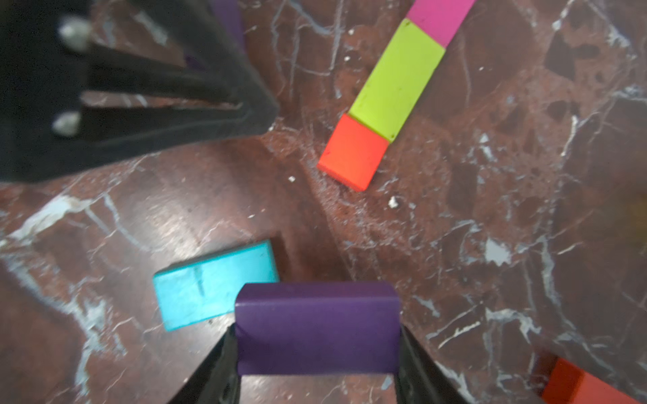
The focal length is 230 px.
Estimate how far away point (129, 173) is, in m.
0.129
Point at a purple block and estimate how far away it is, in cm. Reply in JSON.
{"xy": [316, 329], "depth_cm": 8.3}
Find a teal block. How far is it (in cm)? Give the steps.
Location: (213, 284)
Edge pixels: (157, 301), (276, 266)
Apparent span = sqrt((276 - 157)^2 + (301 - 266)^2) = 124 px
Physical span: about 6.3 cm
Distance from the camera = focal length * physical span / apparent span = 230 * 6.3 / 124 = 11.7 cm
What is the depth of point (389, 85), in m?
0.127
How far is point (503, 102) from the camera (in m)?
0.149
